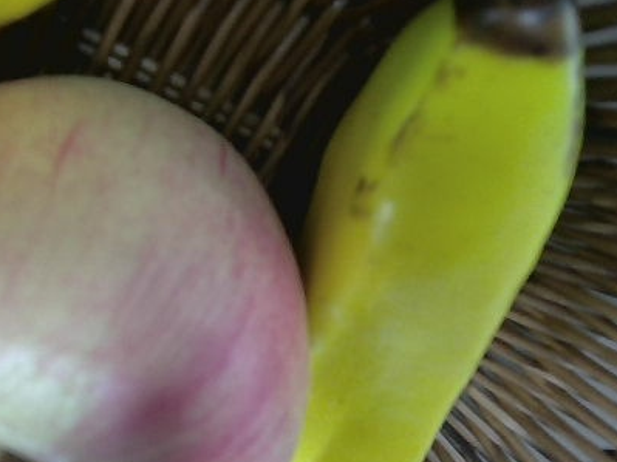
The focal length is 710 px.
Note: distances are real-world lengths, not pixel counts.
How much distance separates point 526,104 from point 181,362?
5.9 centimetres

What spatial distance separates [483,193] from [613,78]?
34mm

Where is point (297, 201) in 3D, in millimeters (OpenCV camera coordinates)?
(-2, -7, 159)

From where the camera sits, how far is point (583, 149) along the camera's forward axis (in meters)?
0.135

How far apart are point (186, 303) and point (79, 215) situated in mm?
17

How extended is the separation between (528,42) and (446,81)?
0.012 meters

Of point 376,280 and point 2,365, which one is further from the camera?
point 376,280

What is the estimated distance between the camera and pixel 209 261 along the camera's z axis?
94mm

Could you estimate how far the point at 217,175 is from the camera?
0.339 ft

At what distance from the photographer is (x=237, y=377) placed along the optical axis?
0.309 ft

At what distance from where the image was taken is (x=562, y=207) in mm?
148

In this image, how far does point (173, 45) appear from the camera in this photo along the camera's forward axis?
0.439 ft

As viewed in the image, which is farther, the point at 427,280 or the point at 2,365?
the point at 427,280

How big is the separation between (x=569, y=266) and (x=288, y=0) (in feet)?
0.265

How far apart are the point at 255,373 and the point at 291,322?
0.012 metres

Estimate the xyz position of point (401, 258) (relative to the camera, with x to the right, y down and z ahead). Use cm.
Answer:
(1.4, 0.4, 11.2)

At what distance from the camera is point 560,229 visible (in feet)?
0.497

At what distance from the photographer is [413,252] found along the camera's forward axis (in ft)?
0.366

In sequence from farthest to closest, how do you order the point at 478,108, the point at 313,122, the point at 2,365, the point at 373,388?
1. the point at 313,122
2. the point at 373,388
3. the point at 478,108
4. the point at 2,365

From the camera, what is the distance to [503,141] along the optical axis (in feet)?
0.341

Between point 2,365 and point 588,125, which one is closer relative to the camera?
point 2,365

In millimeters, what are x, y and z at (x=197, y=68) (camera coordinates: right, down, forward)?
(-22, -32, 137)

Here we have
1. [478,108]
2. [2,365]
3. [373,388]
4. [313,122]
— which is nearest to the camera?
[2,365]
